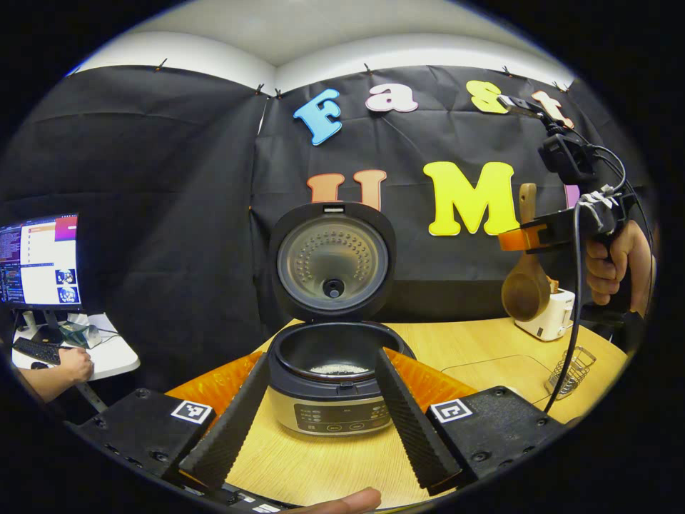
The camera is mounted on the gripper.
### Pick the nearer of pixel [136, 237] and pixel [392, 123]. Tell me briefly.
I'd say pixel [136, 237].

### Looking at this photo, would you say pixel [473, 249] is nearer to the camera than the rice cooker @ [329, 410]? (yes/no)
no

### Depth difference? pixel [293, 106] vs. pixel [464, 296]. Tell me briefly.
Pixel [293, 106] is farther by 201 mm.

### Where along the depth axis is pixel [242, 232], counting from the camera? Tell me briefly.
It's roughly 910 mm from the lens.

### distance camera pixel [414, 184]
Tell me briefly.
About 710 mm from the camera.

